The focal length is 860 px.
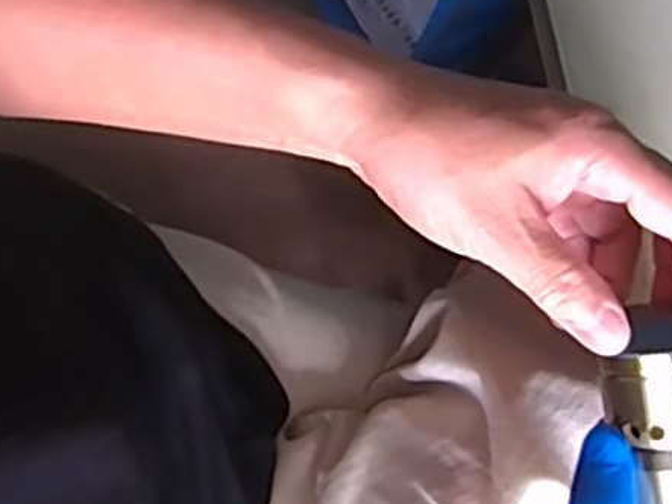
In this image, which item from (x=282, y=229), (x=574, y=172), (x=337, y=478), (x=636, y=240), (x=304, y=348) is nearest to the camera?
(x=574, y=172)

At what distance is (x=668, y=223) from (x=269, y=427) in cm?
27.1

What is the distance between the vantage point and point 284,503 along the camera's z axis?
460 mm

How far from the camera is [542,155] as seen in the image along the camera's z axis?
284mm

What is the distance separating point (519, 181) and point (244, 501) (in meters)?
0.247

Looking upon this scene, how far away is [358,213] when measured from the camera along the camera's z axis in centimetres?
111.5

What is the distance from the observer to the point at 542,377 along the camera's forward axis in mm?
429

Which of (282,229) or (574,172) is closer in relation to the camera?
(574,172)

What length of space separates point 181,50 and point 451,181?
106mm

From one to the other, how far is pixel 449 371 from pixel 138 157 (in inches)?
29.11

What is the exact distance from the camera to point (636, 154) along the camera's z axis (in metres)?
0.289

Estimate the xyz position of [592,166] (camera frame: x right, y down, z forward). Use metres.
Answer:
(0.088, -0.029, 0.289)

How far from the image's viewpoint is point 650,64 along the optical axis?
15.22 inches

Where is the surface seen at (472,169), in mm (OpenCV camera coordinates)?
(45, -28, 281)

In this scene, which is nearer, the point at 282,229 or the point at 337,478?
the point at 337,478

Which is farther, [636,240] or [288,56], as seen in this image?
[636,240]

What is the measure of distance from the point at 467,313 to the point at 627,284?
0.134 m

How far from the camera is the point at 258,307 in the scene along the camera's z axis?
1.773ft

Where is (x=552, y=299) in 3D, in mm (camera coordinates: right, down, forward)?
(75, 16, 297)

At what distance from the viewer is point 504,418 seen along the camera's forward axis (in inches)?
16.53

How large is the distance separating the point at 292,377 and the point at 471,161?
275 mm

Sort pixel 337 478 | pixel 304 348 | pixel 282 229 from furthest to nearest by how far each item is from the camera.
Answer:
pixel 282 229 > pixel 304 348 > pixel 337 478

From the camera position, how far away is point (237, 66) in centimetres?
29.6
